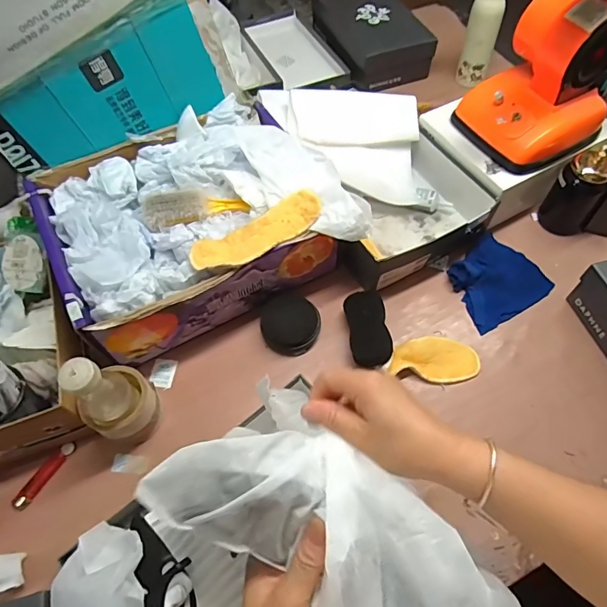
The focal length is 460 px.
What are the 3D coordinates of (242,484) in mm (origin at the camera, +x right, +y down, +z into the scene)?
(-39, 119, 298)

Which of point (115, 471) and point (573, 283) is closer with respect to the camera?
point (115, 471)

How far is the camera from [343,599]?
27.8cm

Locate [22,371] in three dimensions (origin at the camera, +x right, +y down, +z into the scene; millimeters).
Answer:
(-375, 92, 621)

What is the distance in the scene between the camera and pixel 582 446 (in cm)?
61.9

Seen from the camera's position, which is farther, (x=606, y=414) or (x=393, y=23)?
(x=393, y=23)

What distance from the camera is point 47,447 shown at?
2.112 ft

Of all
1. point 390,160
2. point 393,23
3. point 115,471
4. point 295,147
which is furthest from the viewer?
point 393,23

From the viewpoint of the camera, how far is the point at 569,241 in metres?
0.821

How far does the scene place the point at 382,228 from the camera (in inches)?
32.58

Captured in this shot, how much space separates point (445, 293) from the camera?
30.57 inches

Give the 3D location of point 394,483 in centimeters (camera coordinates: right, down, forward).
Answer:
(6.6, 13.0, 32.5)

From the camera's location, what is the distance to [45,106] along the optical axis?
0.660m

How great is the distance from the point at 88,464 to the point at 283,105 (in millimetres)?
676

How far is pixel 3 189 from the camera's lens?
2.370ft

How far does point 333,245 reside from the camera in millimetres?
727

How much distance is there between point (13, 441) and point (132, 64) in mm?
551

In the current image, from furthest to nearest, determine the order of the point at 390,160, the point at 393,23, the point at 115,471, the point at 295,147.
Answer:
the point at 393,23 → the point at 390,160 → the point at 295,147 → the point at 115,471

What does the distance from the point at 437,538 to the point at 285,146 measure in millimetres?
573

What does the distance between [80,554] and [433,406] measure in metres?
0.485

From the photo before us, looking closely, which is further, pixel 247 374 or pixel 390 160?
pixel 390 160

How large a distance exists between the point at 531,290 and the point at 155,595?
689 millimetres

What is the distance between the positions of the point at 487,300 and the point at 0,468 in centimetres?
76.0
